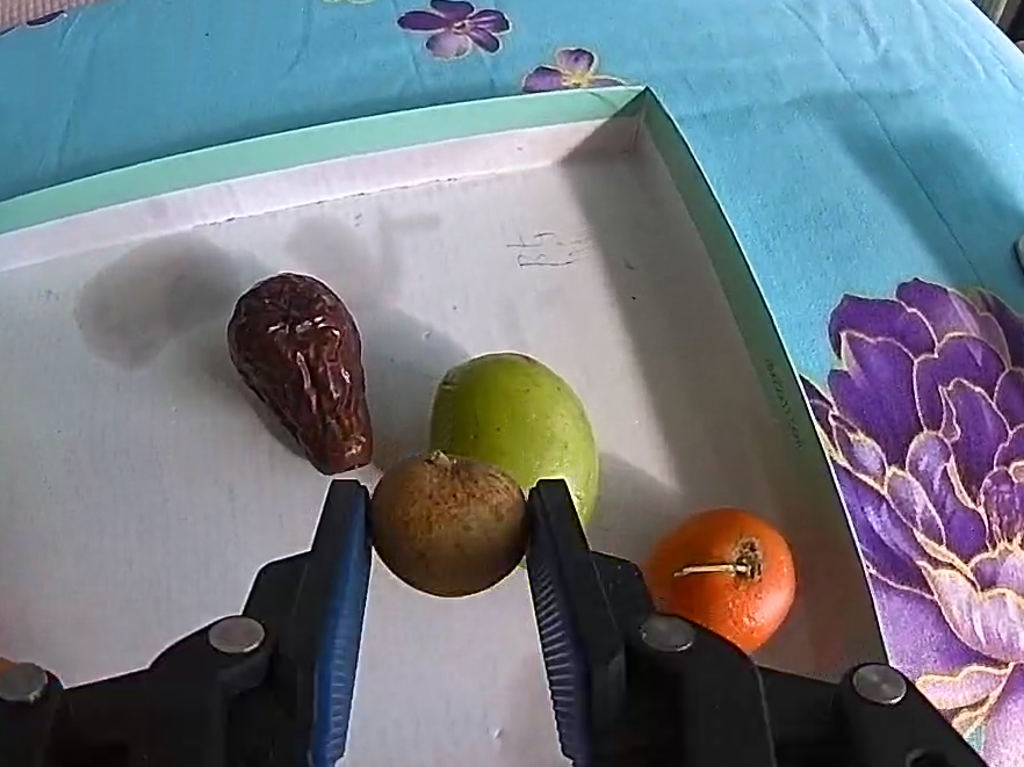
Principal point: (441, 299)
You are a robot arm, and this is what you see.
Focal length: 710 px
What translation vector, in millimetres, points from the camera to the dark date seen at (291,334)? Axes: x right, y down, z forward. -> (-37, 4, 177)
